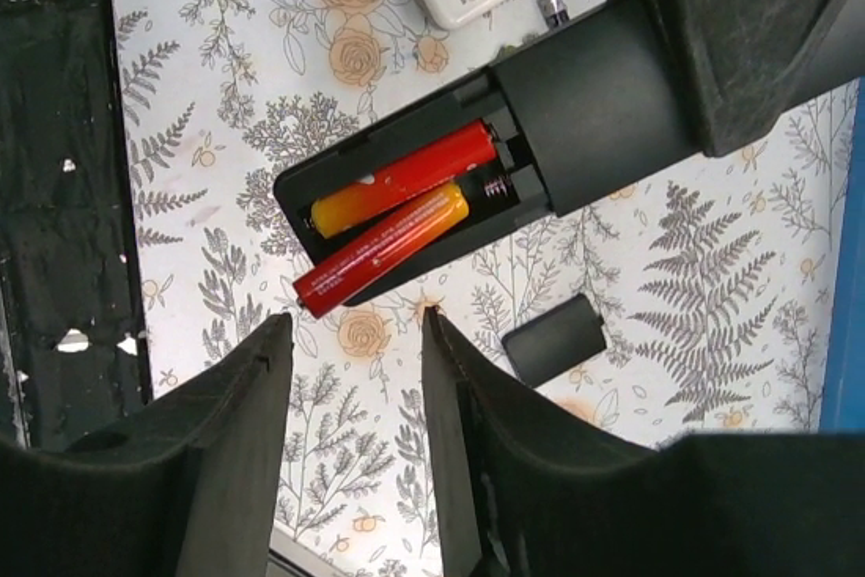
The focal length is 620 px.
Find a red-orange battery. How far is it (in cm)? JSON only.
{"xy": [461, 151], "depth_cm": 13.2}
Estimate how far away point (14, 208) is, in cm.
30.0
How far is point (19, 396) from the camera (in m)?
0.32
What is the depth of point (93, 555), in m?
0.05
